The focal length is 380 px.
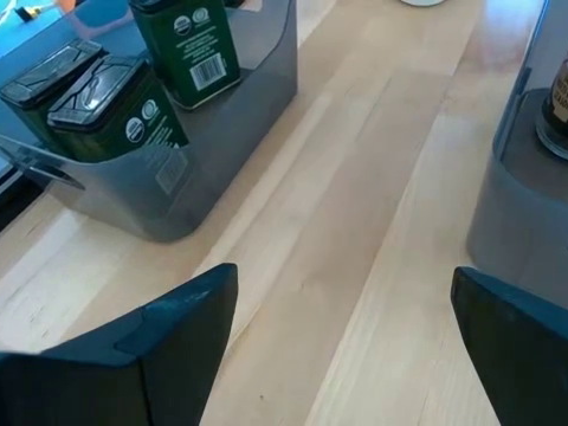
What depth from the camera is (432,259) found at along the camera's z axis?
0.211 m

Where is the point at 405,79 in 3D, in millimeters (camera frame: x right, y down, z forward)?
(99, -109, 307)

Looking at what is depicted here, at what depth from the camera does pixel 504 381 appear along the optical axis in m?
0.080

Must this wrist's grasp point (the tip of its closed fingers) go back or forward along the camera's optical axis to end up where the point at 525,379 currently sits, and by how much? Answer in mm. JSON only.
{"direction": "back", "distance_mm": 36}

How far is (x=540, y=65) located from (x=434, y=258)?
6.80 inches

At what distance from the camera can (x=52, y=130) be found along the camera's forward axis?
209mm

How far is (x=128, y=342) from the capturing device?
64 mm

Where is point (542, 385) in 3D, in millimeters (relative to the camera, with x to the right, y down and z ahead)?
(49, 33, 68)

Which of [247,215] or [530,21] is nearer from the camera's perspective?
[247,215]

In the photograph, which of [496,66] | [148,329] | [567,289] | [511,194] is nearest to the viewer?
[148,329]

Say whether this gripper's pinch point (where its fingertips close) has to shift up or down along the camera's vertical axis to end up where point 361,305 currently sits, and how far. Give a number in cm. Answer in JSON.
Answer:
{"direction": "down", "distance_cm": 2.9}

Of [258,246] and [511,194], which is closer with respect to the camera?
[511,194]

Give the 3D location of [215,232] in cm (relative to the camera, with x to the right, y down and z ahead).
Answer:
(-4.2, 1.2, 24.4)

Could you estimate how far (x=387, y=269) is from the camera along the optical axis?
0.697 feet

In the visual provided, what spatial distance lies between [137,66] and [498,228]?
0.662 feet

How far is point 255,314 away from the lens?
0.209m

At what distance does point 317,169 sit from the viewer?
0.864 feet

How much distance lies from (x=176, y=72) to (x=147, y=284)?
0.153 m

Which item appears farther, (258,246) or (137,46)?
(137,46)

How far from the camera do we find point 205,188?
24.2 cm

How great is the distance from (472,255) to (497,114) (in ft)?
0.413

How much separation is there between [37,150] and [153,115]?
61 mm

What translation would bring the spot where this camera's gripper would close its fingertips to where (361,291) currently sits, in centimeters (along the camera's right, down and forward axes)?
(2.5, 2.3, 9.8)

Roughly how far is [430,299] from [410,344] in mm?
27

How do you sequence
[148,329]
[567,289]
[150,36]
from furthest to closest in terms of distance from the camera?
1. [150,36]
2. [567,289]
3. [148,329]

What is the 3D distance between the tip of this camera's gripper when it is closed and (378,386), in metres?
0.097

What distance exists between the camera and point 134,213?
0.702 feet
